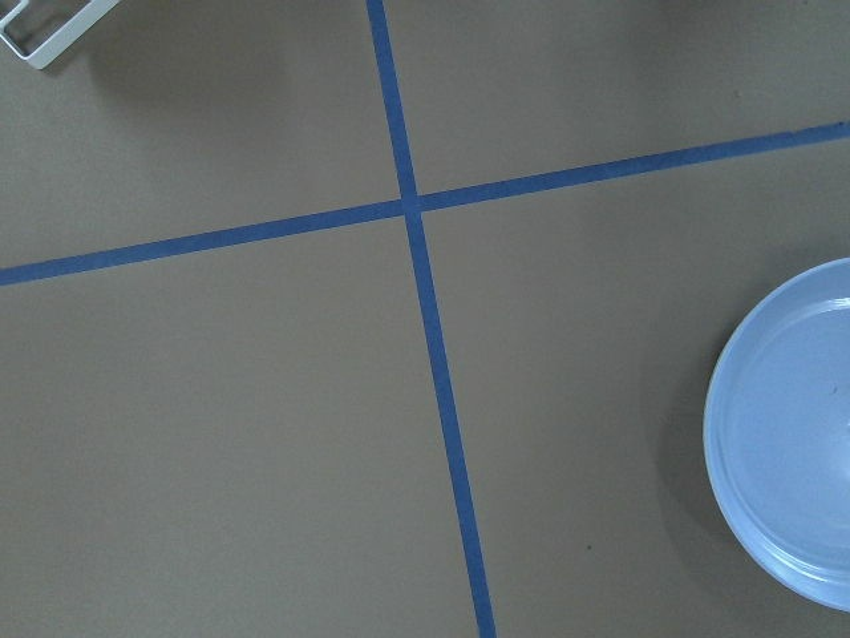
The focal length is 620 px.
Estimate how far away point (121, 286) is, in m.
0.358
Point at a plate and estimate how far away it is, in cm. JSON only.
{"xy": [797, 440], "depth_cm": 36.2}
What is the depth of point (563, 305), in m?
0.363
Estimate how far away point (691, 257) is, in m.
0.365
